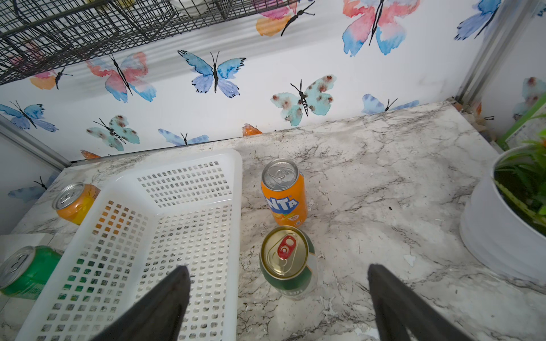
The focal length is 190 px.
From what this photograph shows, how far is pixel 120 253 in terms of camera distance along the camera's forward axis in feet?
1.068

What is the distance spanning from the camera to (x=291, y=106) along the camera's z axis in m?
0.474

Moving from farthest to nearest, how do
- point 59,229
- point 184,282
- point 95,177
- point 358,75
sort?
point 95,177 > point 59,229 > point 358,75 > point 184,282

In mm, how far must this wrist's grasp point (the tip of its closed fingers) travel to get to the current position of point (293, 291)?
136

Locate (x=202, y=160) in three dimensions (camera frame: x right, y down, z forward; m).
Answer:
(-0.131, -0.015, 0.346)

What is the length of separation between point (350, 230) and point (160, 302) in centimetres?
30.0

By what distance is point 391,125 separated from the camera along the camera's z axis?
0.437 m

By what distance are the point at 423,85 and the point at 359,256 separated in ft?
1.284

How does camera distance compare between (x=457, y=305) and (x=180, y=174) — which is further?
(x=180, y=174)

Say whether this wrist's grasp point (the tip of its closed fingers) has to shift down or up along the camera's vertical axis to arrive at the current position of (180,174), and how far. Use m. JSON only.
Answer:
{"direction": "up", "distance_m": 0.041}

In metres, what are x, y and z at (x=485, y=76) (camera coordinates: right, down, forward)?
(0.450, -0.184, 0.405)

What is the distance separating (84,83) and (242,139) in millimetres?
388

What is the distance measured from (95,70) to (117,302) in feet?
1.483

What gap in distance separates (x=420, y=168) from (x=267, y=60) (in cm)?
36.4

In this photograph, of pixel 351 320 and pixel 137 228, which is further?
pixel 137 228

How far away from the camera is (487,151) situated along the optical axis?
35.0cm

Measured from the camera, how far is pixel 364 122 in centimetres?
46.0

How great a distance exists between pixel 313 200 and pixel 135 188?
13.31 inches

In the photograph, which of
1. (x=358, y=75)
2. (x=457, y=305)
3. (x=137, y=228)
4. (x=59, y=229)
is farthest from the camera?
(x=59, y=229)

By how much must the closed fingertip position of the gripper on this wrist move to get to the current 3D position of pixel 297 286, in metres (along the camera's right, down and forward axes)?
(0.023, 0.065, 0.107)

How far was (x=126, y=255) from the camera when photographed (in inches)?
13.21

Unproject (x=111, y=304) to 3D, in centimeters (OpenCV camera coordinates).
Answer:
(-25.4, 19.7, 29.7)

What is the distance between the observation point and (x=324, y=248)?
1.020 ft

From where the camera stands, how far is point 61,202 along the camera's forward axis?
325 mm

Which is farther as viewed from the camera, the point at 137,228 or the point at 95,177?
the point at 95,177

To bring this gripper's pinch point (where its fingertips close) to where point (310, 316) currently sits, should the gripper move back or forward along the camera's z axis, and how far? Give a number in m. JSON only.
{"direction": "forward", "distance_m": 0.168}

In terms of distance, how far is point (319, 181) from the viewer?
38.8 cm
